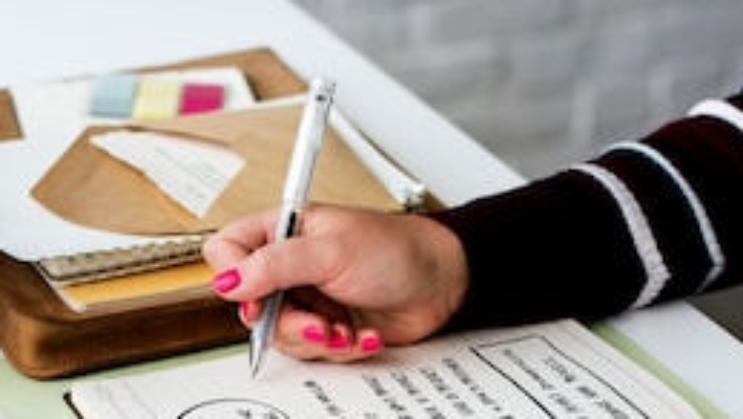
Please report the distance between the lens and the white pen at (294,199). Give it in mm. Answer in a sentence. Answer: Seen from the camera, the white pen at (294,199) lies at a depth of 1205 mm.
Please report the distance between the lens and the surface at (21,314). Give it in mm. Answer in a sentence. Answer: Seen from the camera, the surface at (21,314) lies at a depth of 1206 mm.
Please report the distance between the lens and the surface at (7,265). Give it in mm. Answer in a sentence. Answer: Seen from the camera, the surface at (7,265) lies at a depth of 1243 mm.
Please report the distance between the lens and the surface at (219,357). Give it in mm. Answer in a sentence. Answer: Seen from the camera, the surface at (219,357) lies at a depth of 1228 mm.
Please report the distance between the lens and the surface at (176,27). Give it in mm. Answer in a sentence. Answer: Seen from the camera, the surface at (176,27) lies at a depth of 1570 mm.
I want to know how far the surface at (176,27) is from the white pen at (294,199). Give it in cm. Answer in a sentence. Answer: The distance separating the surface at (176,27) and the white pen at (294,199) is roughly 39.9 cm.
